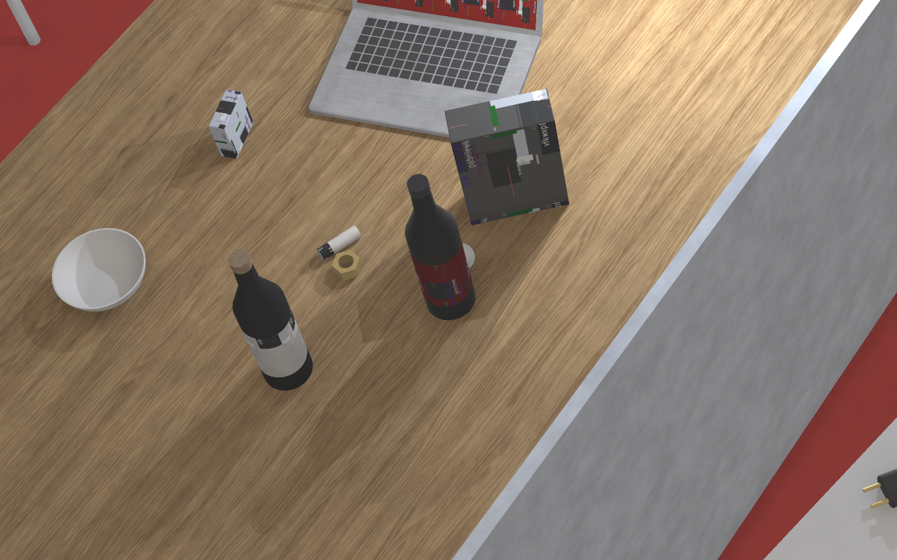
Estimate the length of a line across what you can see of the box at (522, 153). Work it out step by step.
Actual span ≈ 15.4 cm
Edges: (457, 168), (559, 146)
Apparent span = √((559 - 457)² + (168 - 146)²) = 104 px
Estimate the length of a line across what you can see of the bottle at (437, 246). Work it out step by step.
Actual span ≈ 7.3 cm
Edges: (411, 253), (460, 240)
Apparent span = √((460 - 411)² + (253 - 240)²) = 51 px
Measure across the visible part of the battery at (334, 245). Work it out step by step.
Actual span ≈ 7.1 cm
Edges: (319, 255), (358, 230)
Apparent span = √((358 - 319)² + (255 - 230)²) = 46 px
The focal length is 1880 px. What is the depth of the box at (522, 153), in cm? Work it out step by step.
Distance from the camera = focal length × actual span / apparent span = 1880 × 15.4 / 104 = 278.4 cm
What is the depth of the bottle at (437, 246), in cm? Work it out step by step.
Distance from the camera = focal length × actual span / apparent span = 1880 × 7.3 / 51 = 269.1 cm
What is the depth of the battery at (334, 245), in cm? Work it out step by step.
Distance from the camera = focal length × actual span / apparent span = 1880 × 7.1 / 46 = 290.2 cm
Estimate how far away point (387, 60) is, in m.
3.09
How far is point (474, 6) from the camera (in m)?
3.08
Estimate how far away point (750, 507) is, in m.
3.29
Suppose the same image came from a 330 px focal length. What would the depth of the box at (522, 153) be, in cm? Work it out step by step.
Distance from the camera = focal length × actual span / apparent span = 330 × 15.4 / 104 = 48.9 cm
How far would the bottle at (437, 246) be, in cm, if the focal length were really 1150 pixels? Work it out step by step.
Distance from the camera = focal length × actual span / apparent span = 1150 × 7.3 / 51 = 164.6 cm
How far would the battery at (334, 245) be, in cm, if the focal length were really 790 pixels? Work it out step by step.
Distance from the camera = focal length × actual span / apparent span = 790 × 7.1 / 46 = 121.9 cm
